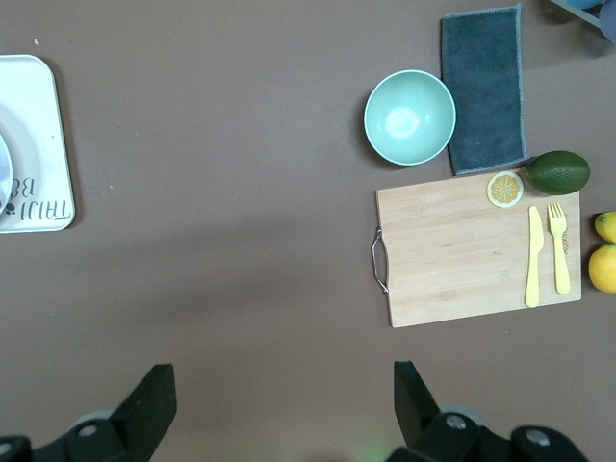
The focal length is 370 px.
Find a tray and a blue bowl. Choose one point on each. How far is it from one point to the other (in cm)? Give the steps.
Tray: at (41, 206), depth ≈ 59.1 cm
Blue bowl: at (409, 115), depth ≈ 57.6 cm
Gap in the image plane ≈ 60.0 cm
Depth gap = 59.1 - 57.6 = 1.5 cm
Straight-line distance = √(gap in the image plane² + depth gap²) = √(60.0² + 1.5²) = 60.0 cm
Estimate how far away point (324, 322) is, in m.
0.636
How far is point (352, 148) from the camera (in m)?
0.592
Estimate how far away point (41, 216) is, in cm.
59.3
